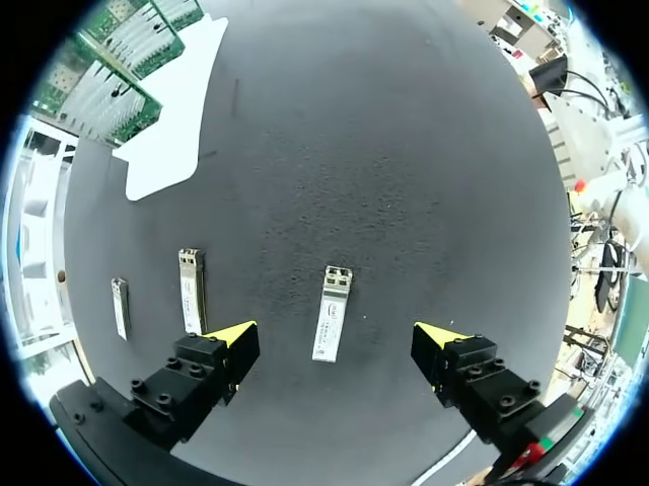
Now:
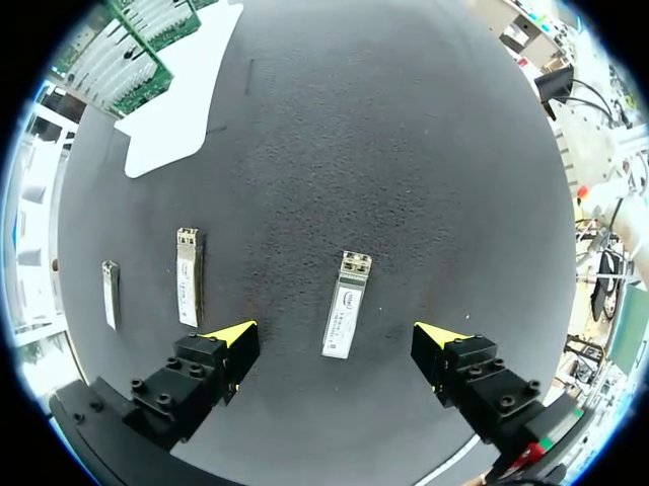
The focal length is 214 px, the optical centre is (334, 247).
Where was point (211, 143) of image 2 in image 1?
[203, 168]
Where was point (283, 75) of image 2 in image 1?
[267, 95]
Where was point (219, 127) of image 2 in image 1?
[209, 151]
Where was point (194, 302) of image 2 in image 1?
[197, 314]
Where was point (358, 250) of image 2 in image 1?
[341, 265]
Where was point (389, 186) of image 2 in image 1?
[370, 202]
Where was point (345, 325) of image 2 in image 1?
[331, 333]
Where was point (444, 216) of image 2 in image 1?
[425, 227]
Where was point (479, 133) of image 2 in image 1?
[464, 138]
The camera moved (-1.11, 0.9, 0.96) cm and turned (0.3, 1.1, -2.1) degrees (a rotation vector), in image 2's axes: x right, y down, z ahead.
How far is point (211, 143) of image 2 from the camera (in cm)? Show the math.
Match in image 1: (203, 168)
Lens distortion: too large to triangulate
Depth by eye ≈ 10.6 cm
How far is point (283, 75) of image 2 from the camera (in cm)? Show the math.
Match in image 1: (267, 95)
Lens distortion: too large to triangulate
Depth by eye ≈ 10.8 cm
